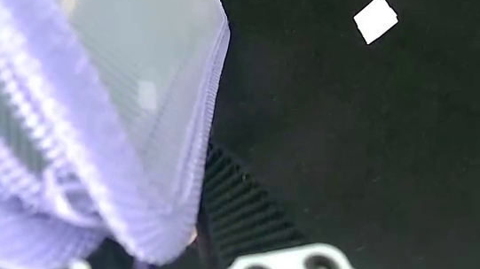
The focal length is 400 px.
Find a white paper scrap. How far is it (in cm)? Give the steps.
Pixel: (377, 18)
Edges: (360, 30), (389, 7)
Size in the image = sqrt((389 - 360)^2 + (30 - 7)^2) = 37 px
Actual size ≈ 2.3 cm
Distance = focal length * actual size / size in the image = 400 * 2.3 / 37 = 24.9 cm
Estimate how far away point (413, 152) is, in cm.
27.8
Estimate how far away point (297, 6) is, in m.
0.252
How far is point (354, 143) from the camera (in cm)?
27.4
